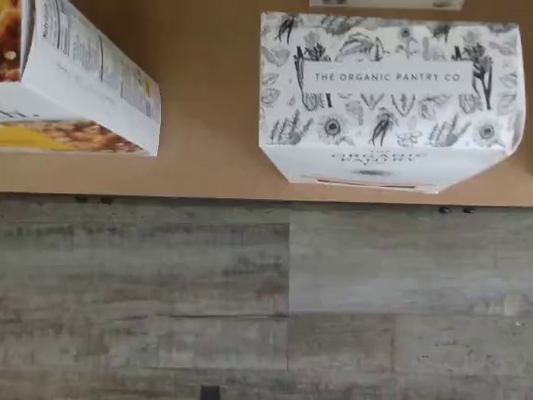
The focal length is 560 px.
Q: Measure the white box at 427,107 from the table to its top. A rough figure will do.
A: 19 centimeters.
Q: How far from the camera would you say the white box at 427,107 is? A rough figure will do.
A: 26 centimeters.
